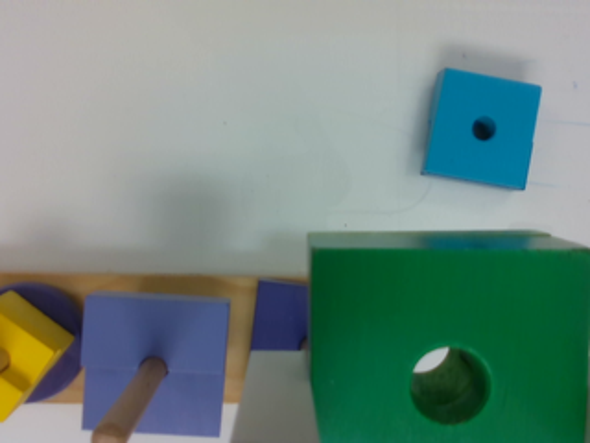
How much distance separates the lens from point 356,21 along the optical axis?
405 mm

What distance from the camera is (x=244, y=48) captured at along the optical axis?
0.40 m

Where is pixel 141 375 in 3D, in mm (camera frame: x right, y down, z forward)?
(-76, 76, 280)

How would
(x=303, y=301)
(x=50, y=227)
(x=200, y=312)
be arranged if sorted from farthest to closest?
(x=50, y=227)
(x=303, y=301)
(x=200, y=312)

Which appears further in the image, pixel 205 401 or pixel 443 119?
pixel 443 119

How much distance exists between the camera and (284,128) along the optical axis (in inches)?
15.90

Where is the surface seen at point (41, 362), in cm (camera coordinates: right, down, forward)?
(-14.5, 8.1, 32.6)

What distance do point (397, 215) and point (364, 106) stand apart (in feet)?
0.27

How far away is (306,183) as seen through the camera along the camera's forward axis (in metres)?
0.41

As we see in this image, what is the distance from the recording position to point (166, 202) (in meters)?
0.40

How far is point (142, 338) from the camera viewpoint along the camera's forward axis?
31.0 cm

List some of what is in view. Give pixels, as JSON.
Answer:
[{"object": "green block", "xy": [450, 340]}]

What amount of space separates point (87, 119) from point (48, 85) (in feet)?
0.11

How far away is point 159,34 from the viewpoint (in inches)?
15.66

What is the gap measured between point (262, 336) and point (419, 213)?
143mm

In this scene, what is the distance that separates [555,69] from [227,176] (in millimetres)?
250

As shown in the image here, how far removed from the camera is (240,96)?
402mm

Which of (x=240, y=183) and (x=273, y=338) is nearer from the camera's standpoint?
(x=273, y=338)
